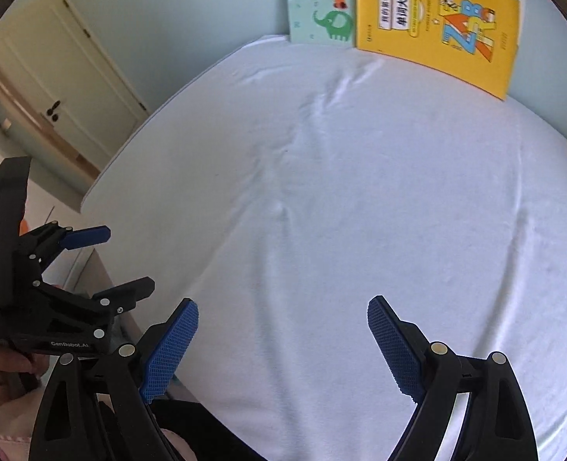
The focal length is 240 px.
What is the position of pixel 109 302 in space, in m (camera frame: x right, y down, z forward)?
(-0.127, 0.051, 0.135)

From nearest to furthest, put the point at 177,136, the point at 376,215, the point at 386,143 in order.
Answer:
1. the point at 376,215
2. the point at 386,143
3. the point at 177,136

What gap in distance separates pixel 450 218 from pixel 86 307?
341 mm

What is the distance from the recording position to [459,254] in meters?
0.199

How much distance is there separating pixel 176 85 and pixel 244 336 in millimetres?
1414

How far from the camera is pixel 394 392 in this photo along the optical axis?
164 millimetres

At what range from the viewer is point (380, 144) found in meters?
0.275

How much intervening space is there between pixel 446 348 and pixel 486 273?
193 millimetres

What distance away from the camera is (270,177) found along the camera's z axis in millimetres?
289

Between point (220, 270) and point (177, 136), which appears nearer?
point (220, 270)

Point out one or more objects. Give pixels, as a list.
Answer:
- green elephant (339, 30)

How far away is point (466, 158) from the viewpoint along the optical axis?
238 mm

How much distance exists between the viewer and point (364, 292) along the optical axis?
0.210 metres

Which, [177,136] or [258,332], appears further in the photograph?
[177,136]

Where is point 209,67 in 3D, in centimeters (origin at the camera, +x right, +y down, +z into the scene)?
(-19.3, -43.0, 50.2)

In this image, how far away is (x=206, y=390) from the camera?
0.200 metres

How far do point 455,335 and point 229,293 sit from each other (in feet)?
0.770

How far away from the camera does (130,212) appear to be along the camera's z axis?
0.335 metres
